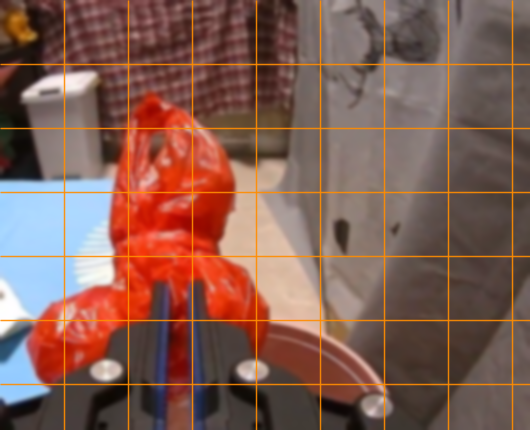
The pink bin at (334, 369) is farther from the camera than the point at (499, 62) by 5in.
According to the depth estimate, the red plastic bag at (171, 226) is 6in from the camera.
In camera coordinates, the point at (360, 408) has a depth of 3in.
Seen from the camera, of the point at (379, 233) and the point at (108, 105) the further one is the point at (108, 105).
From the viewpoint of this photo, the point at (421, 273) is 13in away.
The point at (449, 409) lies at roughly 12in from the camera.
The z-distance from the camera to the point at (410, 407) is 14in.
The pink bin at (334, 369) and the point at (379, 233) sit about 8in from each other.
